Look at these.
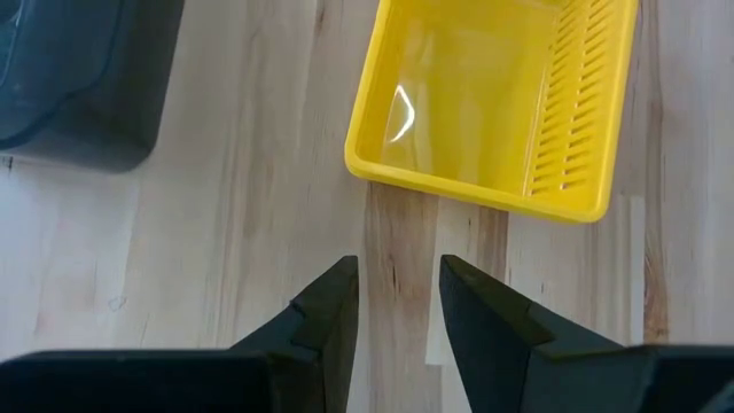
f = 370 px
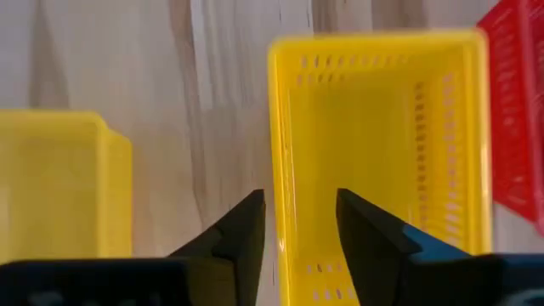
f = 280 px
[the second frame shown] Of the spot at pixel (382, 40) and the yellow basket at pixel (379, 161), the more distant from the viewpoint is the yellow basket at pixel (379, 161).
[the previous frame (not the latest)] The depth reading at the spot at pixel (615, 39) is 171 millimeters.
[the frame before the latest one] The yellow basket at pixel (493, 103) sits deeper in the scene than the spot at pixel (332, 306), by 158 millimeters.
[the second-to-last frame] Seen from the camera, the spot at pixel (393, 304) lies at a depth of 217 millimeters.
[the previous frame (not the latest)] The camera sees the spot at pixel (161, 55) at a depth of 214 millimeters.
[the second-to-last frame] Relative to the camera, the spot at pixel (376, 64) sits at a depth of 165 millimeters.
